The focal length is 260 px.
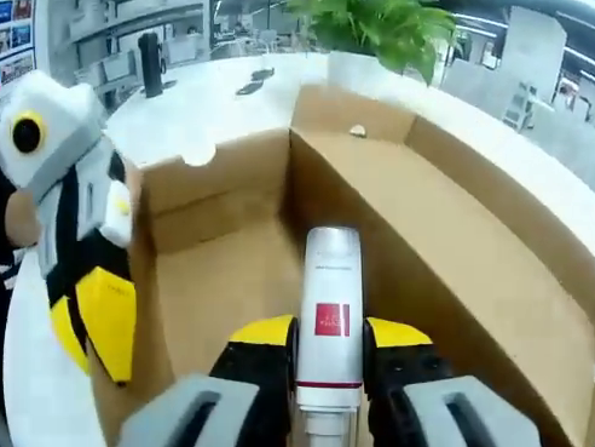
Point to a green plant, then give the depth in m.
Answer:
(374, 16), 0.340 m

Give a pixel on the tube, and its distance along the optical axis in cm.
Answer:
[327,336], 10.8 cm

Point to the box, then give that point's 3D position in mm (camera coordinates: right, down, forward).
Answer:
(483, 239), at (126, 13, 142)

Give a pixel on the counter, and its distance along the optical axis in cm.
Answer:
(204, 93), 64.2 cm

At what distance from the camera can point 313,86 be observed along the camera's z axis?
0.619 ft

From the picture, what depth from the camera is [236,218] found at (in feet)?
0.77

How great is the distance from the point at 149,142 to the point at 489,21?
5.40 m

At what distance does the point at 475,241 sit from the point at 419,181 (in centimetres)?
7.2

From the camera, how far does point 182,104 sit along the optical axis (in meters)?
0.57

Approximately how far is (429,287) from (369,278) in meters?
0.05

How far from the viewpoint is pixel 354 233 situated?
0.481ft

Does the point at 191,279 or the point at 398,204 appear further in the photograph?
the point at 191,279

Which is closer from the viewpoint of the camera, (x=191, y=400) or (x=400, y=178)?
(x=191, y=400)

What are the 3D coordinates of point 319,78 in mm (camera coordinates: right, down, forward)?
(68, -485, 755)

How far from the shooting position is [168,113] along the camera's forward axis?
536mm

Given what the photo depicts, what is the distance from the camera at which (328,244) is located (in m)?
0.14

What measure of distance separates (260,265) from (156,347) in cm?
11.1

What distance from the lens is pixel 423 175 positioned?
204 mm

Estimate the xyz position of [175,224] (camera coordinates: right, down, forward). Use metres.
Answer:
(-0.108, 0.002, 0.208)

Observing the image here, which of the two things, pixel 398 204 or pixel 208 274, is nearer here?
pixel 398 204

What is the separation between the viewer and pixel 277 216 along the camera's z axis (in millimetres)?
252
